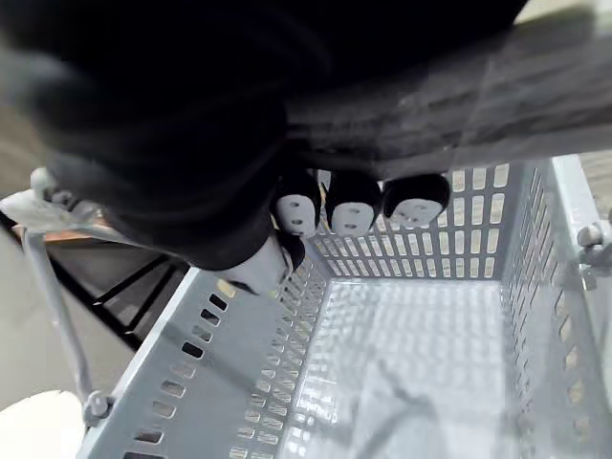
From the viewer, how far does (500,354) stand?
0.900 feet

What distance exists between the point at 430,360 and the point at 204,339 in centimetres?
22.6

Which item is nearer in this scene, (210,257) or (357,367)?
(210,257)

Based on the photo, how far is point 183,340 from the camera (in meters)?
0.211

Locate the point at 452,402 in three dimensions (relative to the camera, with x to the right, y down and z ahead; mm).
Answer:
(144, 151, 270)

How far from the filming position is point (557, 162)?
5.90 inches

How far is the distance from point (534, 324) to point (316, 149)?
0.216m

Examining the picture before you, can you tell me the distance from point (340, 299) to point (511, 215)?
0.209 m

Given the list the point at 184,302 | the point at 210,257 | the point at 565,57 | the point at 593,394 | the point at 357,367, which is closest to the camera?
the point at 565,57

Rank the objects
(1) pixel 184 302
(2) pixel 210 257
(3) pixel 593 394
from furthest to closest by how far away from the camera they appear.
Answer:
(1) pixel 184 302 > (3) pixel 593 394 > (2) pixel 210 257

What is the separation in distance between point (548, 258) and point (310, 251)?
0.238 meters

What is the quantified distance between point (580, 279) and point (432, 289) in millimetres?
231

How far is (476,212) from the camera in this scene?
253mm

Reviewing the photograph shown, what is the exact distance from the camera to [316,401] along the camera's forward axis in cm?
31.9

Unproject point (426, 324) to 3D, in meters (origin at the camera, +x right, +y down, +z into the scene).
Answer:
(0.142, 0.093, 0.319)

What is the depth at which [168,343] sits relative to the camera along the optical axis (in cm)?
20.1

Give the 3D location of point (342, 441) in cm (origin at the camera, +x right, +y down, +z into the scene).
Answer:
(4.4, 19.9, 28.7)

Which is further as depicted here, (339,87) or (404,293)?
(404,293)

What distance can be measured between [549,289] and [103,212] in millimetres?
208

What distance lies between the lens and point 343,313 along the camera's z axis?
14.47 inches

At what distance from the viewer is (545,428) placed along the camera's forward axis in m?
0.172

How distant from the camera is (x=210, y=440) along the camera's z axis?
22.8 cm

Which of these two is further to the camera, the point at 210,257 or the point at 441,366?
the point at 441,366
